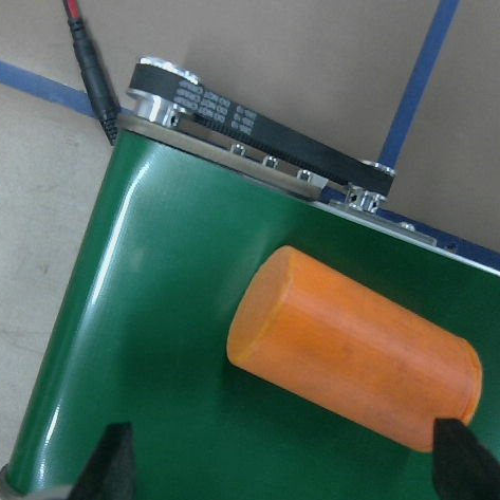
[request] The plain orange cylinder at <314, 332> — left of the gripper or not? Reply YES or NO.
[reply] NO.
